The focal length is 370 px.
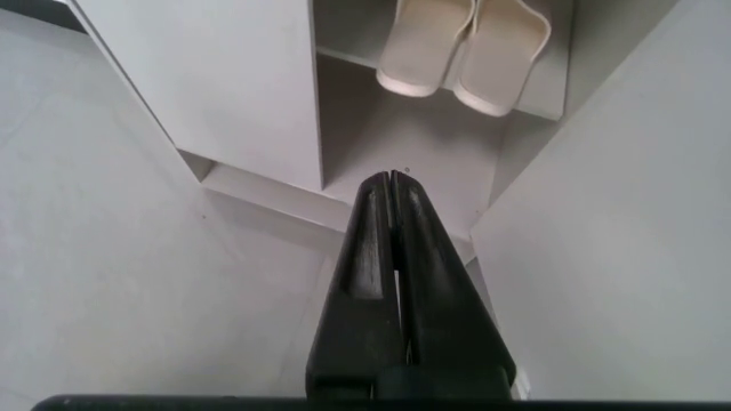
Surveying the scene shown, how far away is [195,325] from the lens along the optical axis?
78.7 cm

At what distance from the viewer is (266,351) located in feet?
2.539

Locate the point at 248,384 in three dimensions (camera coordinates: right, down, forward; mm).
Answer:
(-228, 364, 749)

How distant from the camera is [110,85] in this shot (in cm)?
90.3

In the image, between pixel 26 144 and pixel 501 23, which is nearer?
pixel 501 23

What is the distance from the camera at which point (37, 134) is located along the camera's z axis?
0.873 m

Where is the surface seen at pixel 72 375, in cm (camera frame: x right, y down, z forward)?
(-57.6, 34.2, 74.0)

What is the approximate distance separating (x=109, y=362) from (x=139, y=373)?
0.228ft

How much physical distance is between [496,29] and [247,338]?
72.1cm

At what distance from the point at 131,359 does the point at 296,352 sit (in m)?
0.331

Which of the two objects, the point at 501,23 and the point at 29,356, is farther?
the point at 29,356

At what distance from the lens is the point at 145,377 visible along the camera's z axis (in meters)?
0.743

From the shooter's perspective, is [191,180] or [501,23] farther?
[191,180]

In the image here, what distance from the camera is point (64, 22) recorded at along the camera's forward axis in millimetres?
942

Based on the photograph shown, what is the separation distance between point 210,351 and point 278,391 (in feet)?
0.544

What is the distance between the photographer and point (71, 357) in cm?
75.3

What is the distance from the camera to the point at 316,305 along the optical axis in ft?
2.677

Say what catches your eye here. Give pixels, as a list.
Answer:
- cream slippers [424, 48]
